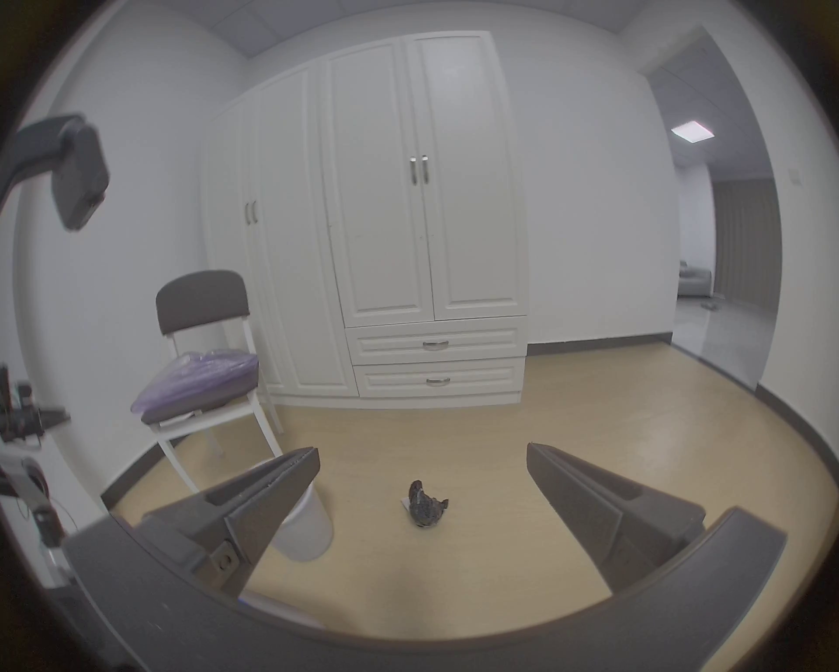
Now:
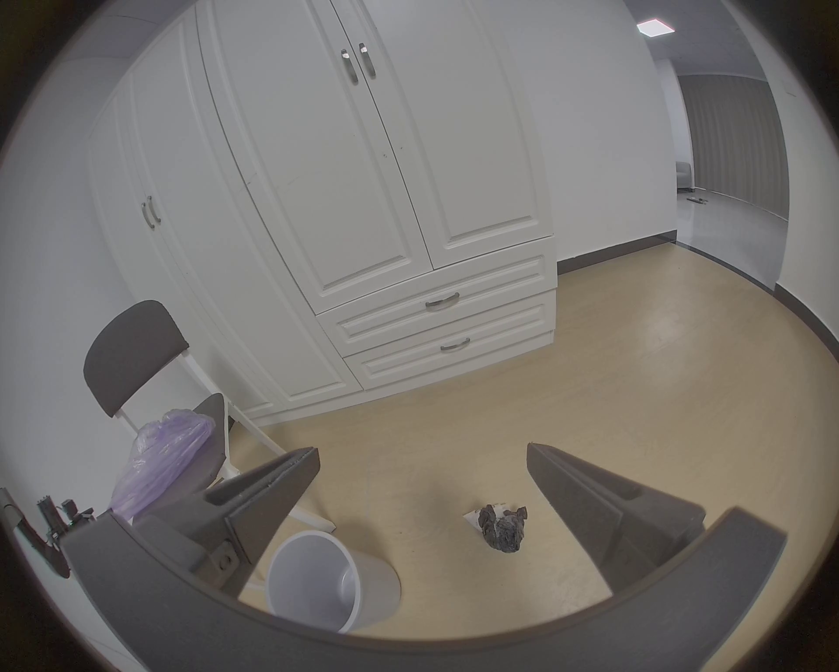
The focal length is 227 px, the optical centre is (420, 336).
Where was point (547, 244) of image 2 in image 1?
[521, 321]
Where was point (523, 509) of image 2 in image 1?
[446, 501]
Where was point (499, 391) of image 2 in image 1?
[463, 426]
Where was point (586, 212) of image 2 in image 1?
[582, 305]
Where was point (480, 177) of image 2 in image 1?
[480, 265]
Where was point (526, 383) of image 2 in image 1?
[486, 425]
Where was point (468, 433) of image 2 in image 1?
[427, 448]
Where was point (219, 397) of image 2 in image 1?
[256, 357]
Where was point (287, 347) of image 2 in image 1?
[315, 344]
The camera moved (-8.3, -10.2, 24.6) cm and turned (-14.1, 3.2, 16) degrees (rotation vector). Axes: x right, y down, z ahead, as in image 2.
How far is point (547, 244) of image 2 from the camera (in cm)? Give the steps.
In image 1: (521, 321)
Lens distortion: too large to triangulate
Estimated depth ≈ 61.9 cm
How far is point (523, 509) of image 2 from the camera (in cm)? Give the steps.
In image 1: (446, 501)
Lens distortion: too large to triangulate
Estimated depth ≈ 39.4 cm
